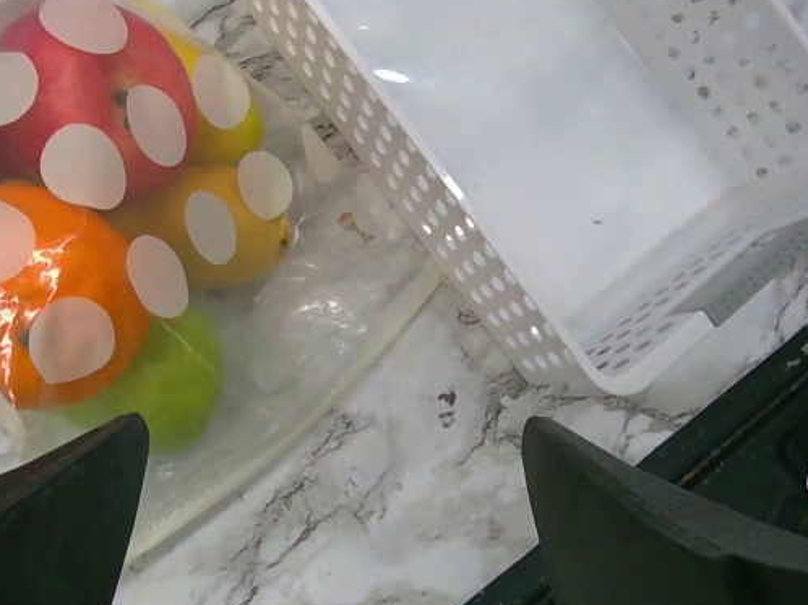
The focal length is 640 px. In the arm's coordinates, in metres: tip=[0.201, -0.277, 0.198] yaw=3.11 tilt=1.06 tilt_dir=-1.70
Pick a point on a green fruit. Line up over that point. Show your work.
Green fruit: at (171, 383)
Going straight down, the gripper lands at: (284, 448)
Offset right in the image ~ -0.051 m
Offset up in the image ~ 0.024 m
Image right, in the arm's axes = (cos(yaw), sin(yaw)) = (cos(3.11), sin(3.11)) = (-1.000, 0.032)
Image up, in the arm's axes = (-sin(yaw), cos(yaw)) = (-0.032, -1.000)
Move = offset right * image right + offset up * image up = -0.051 * (-1.000, 0.032) + 0.024 * (-0.032, -1.000) = (0.050, -0.026) m
Goal = tip + move = (0.201, -0.277) + (0.050, -0.026) = (0.251, -0.303) m
Length of the move = sqrt(0.050**2 + (-0.026)**2) = 0.056 m
Lined up already (within 0.02 m)? 0.056 >= 0.02, so no
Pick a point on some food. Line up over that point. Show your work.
Food: at (229, 245)
Going straight down, the gripper lands at: (284, 448)
Offset right in the image ~ -0.030 m
Offset up in the image ~ 0.080 m
Image right, in the arm's axes = (cos(yaw), sin(yaw)) = (cos(3.11), sin(3.11)) = (-1.000, 0.032)
Image up, in the arm's axes = (-sin(yaw), cos(yaw)) = (-0.032, -1.000)
Move = offset right * image right + offset up * image up = -0.030 * (-1.000, 0.032) + 0.080 * (-0.032, -1.000) = (0.027, -0.081) m
Goal = tip + move = (0.201, -0.277) + (0.027, -0.081) = (0.228, -0.358) m
Length of the move = sqrt(0.027**2 + (-0.081)**2) = 0.085 m
Lined up already (within 0.02 m)? 0.085 >= 0.02, so no
